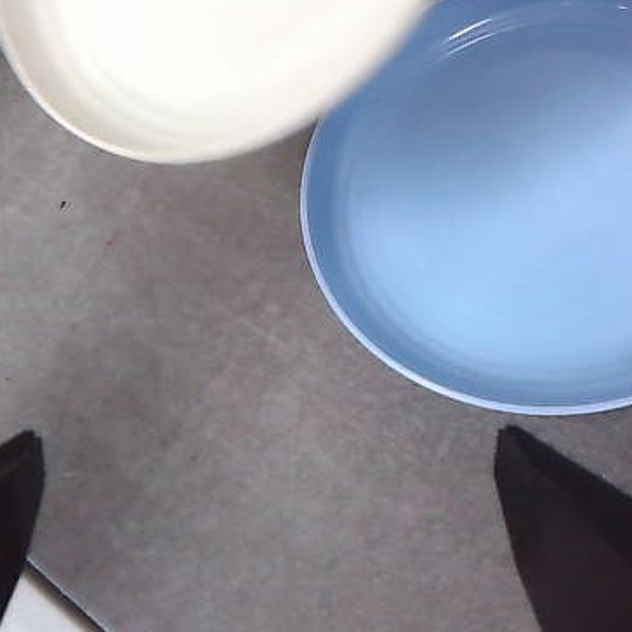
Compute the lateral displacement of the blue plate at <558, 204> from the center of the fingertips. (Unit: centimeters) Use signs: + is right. 12
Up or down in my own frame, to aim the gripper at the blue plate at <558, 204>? down
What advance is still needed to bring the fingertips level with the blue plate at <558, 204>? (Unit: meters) 0.21
